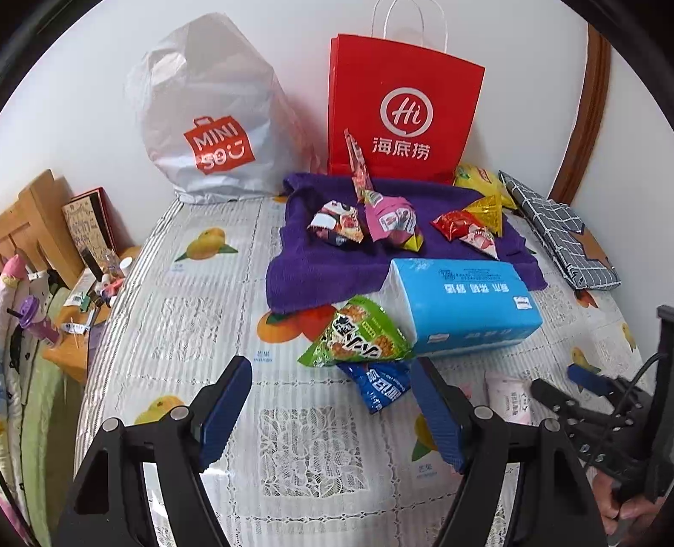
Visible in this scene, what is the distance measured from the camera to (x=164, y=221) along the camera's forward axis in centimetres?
35.5

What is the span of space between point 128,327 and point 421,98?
1.615ft

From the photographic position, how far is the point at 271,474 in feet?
0.47

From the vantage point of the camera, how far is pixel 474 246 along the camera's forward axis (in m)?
0.33

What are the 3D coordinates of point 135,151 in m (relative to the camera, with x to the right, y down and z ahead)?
(-0.446, -0.286, 0.407)

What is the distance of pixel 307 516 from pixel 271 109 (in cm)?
43.2

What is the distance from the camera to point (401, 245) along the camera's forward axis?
0.31 m

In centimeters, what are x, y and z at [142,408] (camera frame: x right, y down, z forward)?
(-17.4, 11.7, 16.1)

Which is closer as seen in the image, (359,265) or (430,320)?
(430,320)

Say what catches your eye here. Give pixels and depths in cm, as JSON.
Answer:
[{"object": "blue tissue pack", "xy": [459, 303], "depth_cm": 20.3}, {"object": "red paper bag", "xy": [400, 107], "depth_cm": 33.0}, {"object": "green snack bag", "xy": [357, 337], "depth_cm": 18.9}, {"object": "blue snack bag", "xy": [378, 384], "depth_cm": 19.0}, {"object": "purple towel", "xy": [319, 273], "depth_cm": 24.6}, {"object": "white plastic bag", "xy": [208, 120], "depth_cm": 27.7}]

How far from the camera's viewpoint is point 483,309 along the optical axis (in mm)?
202

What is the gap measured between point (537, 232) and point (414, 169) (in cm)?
29.0

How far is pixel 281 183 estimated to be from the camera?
38.6cm

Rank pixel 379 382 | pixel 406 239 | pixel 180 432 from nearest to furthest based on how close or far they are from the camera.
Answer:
pixel 180 432, pixel 379 382, pixel 406 239

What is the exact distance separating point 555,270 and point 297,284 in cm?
43.5

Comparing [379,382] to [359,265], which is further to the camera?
[359,265]

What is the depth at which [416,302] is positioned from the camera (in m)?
0.20

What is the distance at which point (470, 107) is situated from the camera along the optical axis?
314mm
